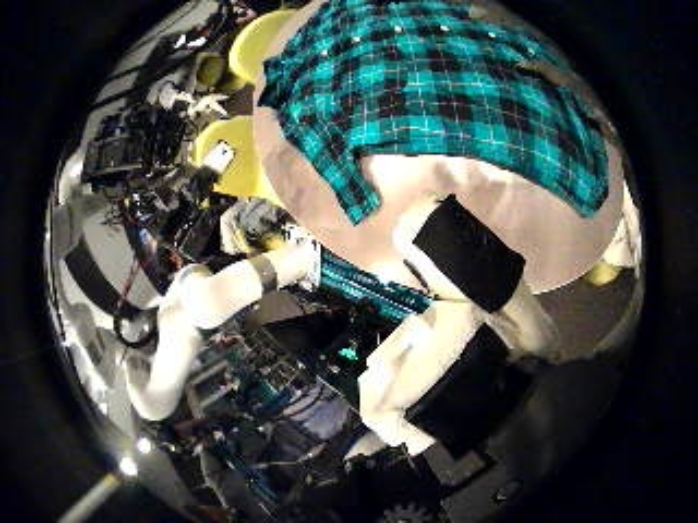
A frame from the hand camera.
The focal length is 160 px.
Between the spot at (465, 195) and the spot at (374, 266), the one more in the foreground is the spot at (465, 195).
Of the spot at (245, 273) and the spot at (251, 138), the camera is closer to the spot at (245, 273).
Weighing the spot at (422, 173) against the spot at (354, 347) for camera distance, the nearer is the spot at (422, 173).
As the crow flies, the spot at (245, 273) to the spot at (354, 347) is 10.3 in.
The spot at (210, 277) appears at a camera distance of 10.4 in.
Between the spot at (465, 195) and the spot at (251, 138), the distance is 41.8 in.
The distance from the spot at (422, 173) to the spot at (210, 277) is 15.8 in.
